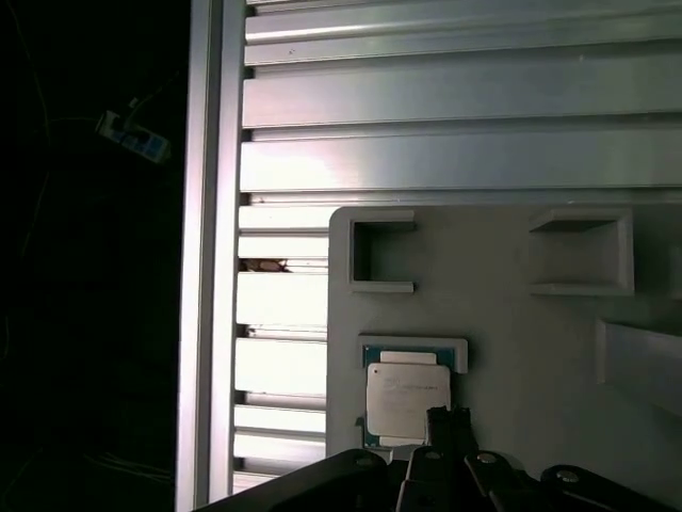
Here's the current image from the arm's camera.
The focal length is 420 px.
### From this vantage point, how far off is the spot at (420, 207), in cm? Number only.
23.3

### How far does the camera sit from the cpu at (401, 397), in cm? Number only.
21.5

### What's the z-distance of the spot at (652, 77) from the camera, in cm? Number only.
22.1

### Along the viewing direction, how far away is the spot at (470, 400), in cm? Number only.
22.2

